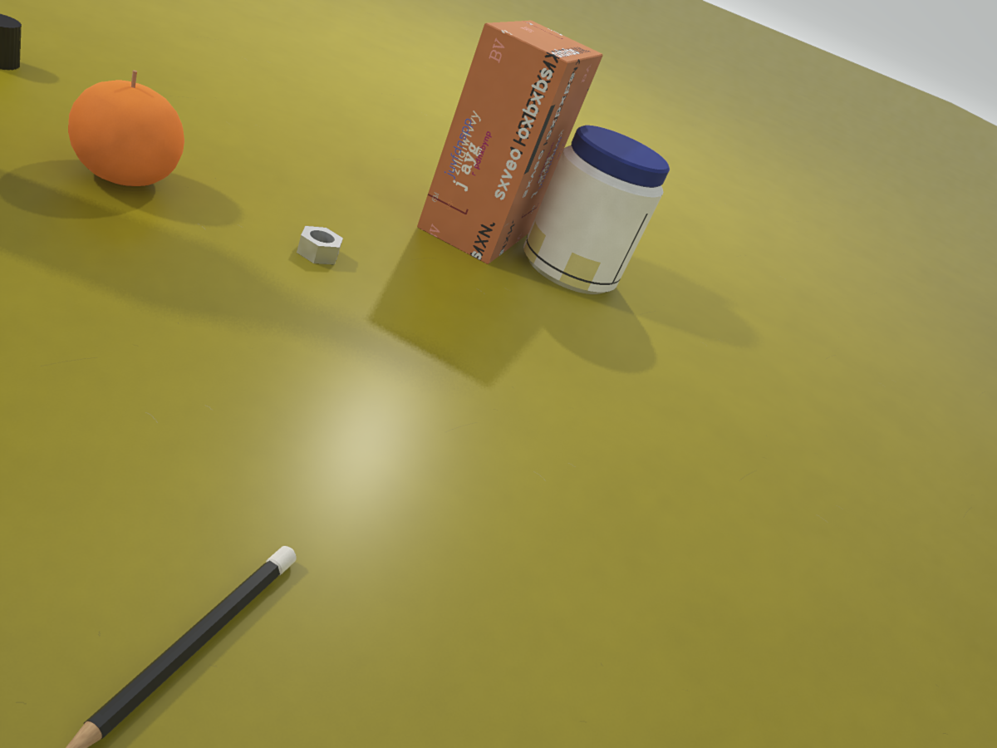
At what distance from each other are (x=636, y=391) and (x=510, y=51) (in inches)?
9.80

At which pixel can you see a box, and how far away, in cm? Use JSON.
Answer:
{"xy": [507, 136], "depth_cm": 57.2}

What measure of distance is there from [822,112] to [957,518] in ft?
6.495

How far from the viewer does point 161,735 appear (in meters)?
0.248

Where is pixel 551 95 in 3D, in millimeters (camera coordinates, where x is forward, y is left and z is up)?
(549, -36, 192)

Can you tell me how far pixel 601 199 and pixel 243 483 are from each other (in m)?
0.355

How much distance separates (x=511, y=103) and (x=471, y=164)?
5.4cm

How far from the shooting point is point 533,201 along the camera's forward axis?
2.147 ft

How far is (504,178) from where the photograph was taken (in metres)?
0.585

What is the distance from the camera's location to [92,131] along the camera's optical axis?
1.563ft

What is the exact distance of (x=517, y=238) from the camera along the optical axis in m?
0.666

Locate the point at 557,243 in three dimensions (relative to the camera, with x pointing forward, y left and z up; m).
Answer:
(0.617, -0.045, 0.102)

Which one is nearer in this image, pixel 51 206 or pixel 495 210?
pixel 51 206

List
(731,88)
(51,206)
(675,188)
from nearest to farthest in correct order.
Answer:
(51,206) → (675,188) → (731,88)

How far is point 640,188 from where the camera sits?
59.2 centimetres

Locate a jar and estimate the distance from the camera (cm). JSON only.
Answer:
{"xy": [595, 210], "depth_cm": 59.5}

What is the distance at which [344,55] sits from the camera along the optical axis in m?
0.958

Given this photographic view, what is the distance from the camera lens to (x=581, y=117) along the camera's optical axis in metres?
1.138
